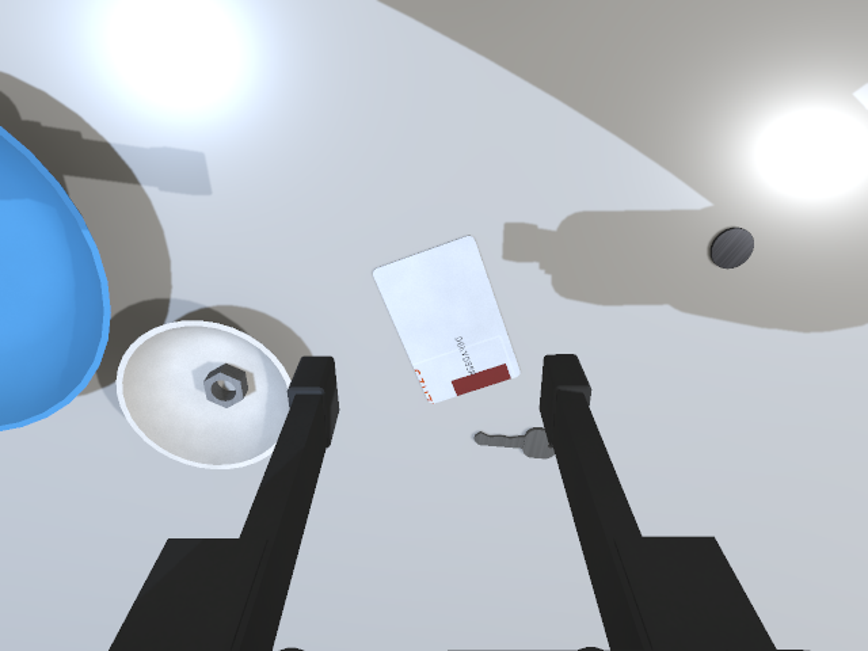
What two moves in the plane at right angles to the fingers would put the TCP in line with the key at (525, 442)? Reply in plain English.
Correction is 0.052 meters to the right and 0.134 meters down.
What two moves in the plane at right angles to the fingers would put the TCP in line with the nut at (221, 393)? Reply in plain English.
Correction is 0.116 meters to the left and 0.093 meters down.
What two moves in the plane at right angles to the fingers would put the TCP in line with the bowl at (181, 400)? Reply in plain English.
Correction is 0.140 meters to the left and 0.100 meters down.
